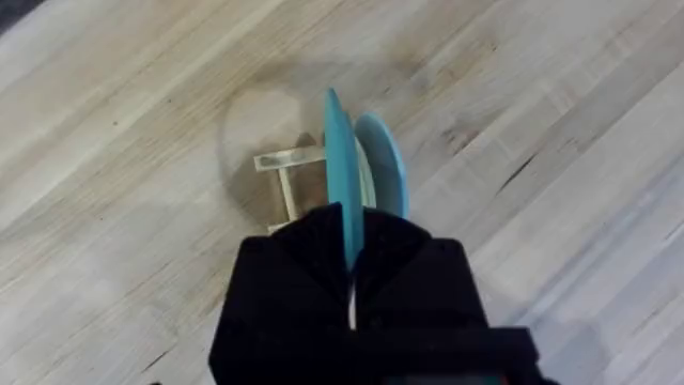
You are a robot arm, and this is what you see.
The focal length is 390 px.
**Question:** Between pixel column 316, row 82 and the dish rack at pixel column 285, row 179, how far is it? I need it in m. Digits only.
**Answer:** 0.100

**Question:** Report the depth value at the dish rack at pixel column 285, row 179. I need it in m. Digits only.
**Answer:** 0.376

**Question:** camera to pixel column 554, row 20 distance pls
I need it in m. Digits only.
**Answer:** 0.411

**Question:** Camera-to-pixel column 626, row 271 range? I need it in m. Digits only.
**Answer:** 0.431

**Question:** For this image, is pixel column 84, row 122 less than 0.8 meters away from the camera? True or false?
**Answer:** True

